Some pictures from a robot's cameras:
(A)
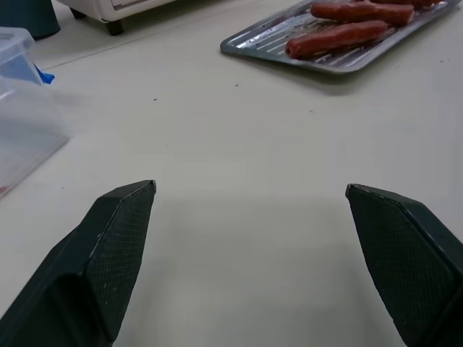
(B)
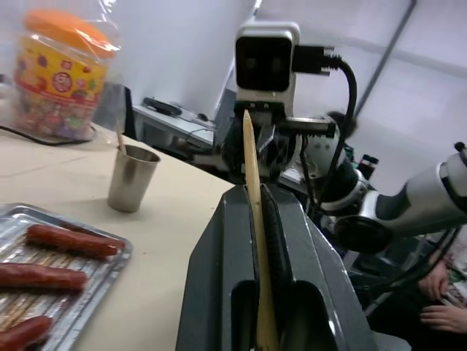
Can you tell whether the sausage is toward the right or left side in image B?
left
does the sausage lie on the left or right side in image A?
right
